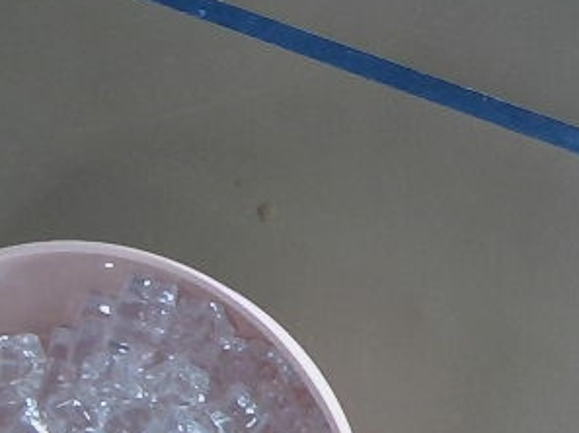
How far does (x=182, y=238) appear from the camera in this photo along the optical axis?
1.306ft

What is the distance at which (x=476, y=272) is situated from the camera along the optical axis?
14.40 inches

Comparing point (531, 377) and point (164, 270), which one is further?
point (531, 377)

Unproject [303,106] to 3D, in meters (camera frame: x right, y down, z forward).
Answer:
(0.006, -0.047, 0.386)

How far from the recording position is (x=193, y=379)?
351mm

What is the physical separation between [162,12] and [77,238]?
106mm

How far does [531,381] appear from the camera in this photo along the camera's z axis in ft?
1.180

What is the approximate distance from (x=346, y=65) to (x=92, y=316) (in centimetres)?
14.4

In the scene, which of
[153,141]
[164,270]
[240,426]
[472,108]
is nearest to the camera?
[164,270]

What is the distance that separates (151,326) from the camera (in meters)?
0.350

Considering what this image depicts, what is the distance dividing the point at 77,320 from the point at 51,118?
0.103 m

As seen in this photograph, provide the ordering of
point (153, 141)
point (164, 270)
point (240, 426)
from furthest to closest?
point (153, 141) > point (240, 426) > point (164, 270)

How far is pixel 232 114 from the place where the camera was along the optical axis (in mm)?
393

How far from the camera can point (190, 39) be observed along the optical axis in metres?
0.399

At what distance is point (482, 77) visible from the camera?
1.203 feet

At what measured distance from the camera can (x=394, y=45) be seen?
376 mm

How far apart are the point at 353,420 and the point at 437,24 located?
0.554ft

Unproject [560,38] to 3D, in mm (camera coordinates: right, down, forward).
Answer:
(111, -73, 359)

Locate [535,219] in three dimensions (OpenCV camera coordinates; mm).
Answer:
(100, 1, 360)

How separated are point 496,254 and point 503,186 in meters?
0.028

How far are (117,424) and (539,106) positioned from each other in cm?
20.7

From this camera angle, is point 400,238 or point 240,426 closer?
point 240,426

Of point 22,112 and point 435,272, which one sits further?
point 22,112
